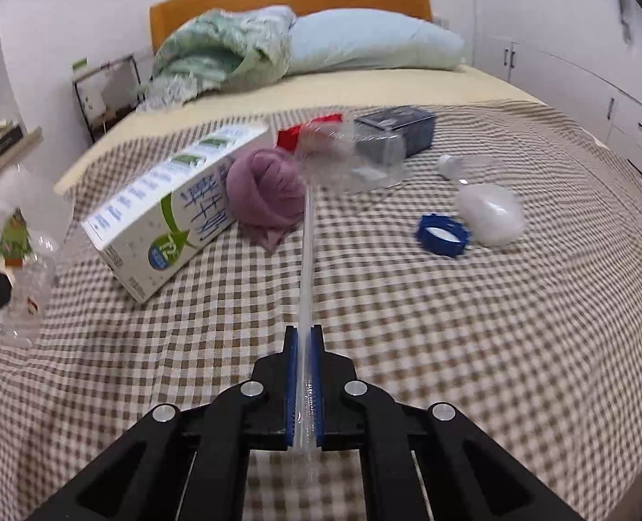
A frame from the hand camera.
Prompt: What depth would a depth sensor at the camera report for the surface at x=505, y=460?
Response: 0.05 metres.

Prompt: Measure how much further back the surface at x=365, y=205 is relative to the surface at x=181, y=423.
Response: 0.24 metres.

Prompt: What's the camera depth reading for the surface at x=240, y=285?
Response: 0.22 metres.

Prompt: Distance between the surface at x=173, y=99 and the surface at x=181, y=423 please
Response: 0.99 metres.

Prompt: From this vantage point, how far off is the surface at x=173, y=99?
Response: 0.73 metres.

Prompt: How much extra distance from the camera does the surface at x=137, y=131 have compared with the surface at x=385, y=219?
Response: 0.37 metres.

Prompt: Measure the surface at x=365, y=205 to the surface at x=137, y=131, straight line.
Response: 0.76 metres.

